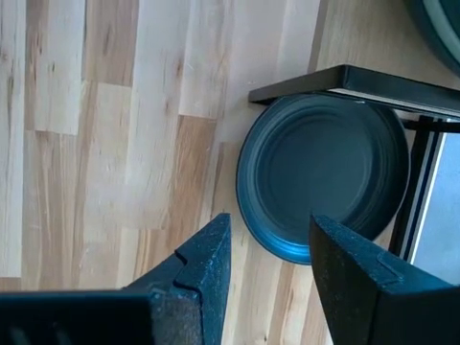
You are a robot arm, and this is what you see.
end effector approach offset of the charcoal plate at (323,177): 229 mm
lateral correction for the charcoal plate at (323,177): right
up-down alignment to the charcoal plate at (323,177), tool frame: 71 mm down
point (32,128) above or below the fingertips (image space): above
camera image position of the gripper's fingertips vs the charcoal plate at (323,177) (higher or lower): lower
